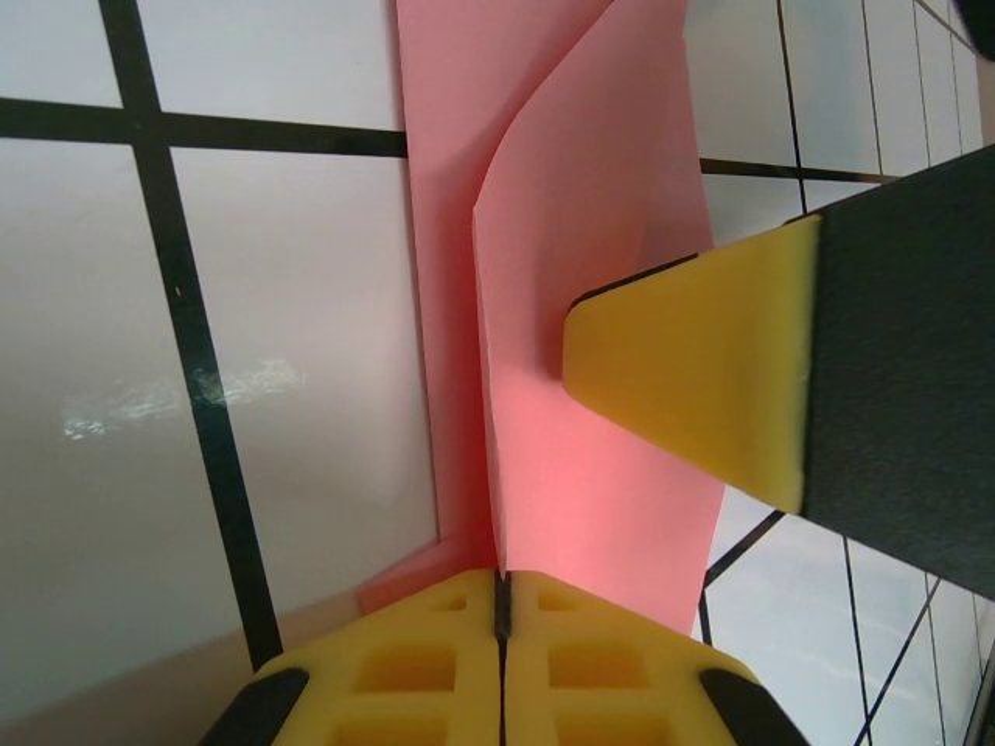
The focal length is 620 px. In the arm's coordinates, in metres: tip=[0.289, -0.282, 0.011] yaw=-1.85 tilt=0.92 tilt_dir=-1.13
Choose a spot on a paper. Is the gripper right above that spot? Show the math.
Paper: at (565, 92)
Spot straight below the gripper: (474, 592)
Error right in the image ≈ 0.014 m
Error up in the image ≈ 0.086 m
Image right, in the arm's axes = (cos(yaw), sin(yaw)) = (cos(-1.85), sin(-1.85)) = (-0.276, -0.961)
Image up, in the arm's axes = (-sin(yaw), cos(yaw)) = (0.961, -0.276)
Move = error right × image right + error up × image up = 0.014 × (-0.276, -0.961) + 0.086 × (0.961, -0.276) = (0.079, -0.037) m
Target = tip + move = (0.289, -0.282) + (0.079, -0.037) = (0.368, -0.319) m
Length of the move = √(0.079² + (-0.037)²) = 0.087 m
Lined up (within 0.02 m)? 0.087 ≥ 0.02, so no
